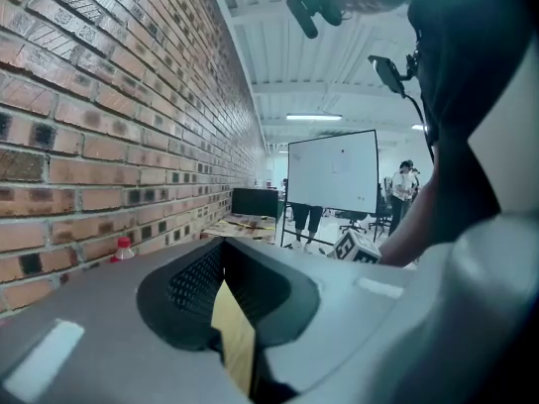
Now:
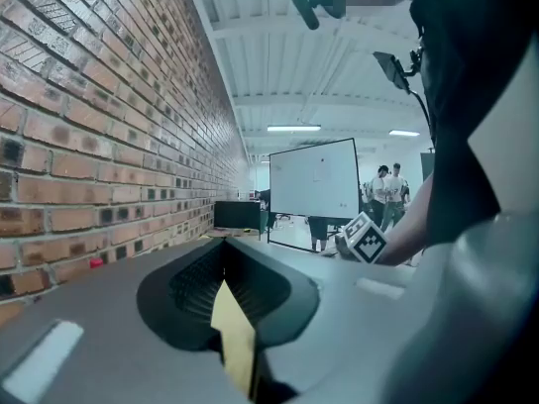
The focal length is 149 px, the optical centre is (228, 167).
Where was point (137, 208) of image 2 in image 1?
[162, 190]
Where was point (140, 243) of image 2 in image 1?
[164, 223]
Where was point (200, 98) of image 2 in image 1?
[221, 85]
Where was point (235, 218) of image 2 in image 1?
[252, 205]
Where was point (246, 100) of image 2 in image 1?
[265, 87]
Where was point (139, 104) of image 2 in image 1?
[164, 90]
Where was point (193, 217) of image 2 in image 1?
[213, 202]
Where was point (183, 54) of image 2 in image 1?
[204, 42]
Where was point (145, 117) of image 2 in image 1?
[169, 103]
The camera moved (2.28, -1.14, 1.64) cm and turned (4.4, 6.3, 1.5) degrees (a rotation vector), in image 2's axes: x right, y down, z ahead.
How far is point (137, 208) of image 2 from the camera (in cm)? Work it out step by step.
Same point in image 1: (162, 190)
Lens distortion: too large to triangulate
Depth ≈ 45.7 cm
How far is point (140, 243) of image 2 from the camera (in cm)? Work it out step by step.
Same point in image 1: (164, 223)
Lens distortion: too large to triangulate
Depth ≈ 45.0 cm
